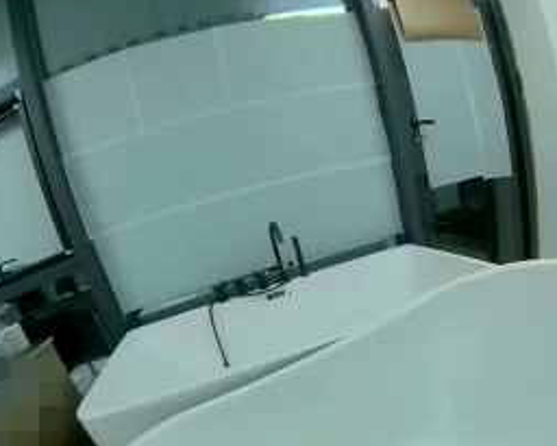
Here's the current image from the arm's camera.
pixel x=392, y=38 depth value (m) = 1.58
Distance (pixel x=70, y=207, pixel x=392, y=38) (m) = 1.69
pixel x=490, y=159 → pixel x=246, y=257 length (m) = 1.48
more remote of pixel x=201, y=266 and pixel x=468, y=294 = pixel x=201, y=266
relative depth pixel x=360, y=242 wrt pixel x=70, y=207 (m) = 0.29
